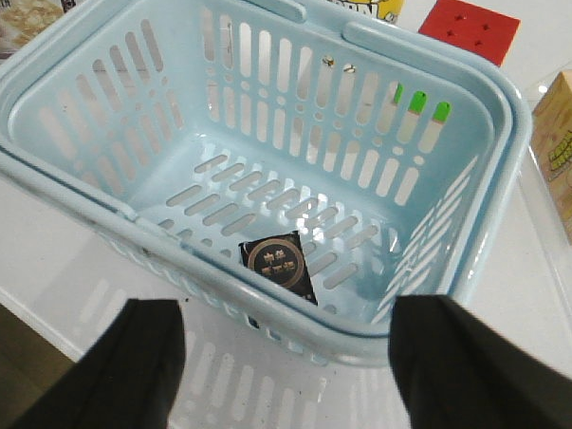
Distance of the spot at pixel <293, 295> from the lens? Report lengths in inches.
around 9.0 inches
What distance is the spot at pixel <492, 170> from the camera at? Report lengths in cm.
around 27.5 centimetres
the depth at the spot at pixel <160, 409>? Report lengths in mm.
around 90 millimetres
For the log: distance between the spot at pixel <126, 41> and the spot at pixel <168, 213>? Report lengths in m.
around 0.159 metres
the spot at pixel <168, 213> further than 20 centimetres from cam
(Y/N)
Y
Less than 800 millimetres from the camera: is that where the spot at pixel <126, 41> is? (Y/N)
Y
